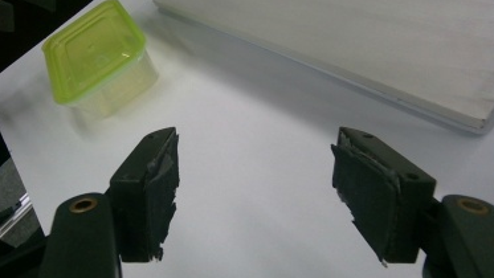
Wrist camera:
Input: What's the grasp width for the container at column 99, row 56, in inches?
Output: The true width of the container at column 99, row 56 is 4.3 in.
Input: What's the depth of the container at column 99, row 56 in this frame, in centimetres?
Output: Relative to the camera, the container at column 99, row 56 sits at a depth of 30.6 cm.
